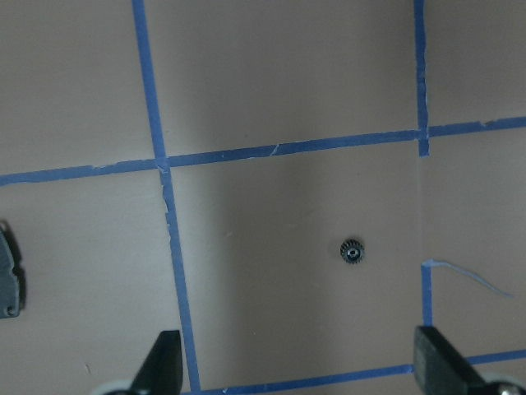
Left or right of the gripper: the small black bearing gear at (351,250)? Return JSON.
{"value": "right"}

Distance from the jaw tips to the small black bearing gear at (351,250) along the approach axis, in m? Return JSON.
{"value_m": 0.206}

